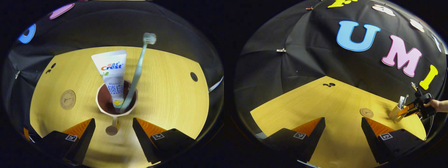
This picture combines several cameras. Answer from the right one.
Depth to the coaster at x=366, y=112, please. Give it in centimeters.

37.5 centimeters

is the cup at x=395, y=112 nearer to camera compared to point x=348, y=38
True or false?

true

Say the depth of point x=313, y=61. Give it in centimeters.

66.6 centimeters

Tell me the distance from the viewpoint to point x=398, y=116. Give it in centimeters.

28.0 centimeters

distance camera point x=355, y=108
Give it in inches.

15.6 inches

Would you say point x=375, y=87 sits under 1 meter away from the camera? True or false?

true

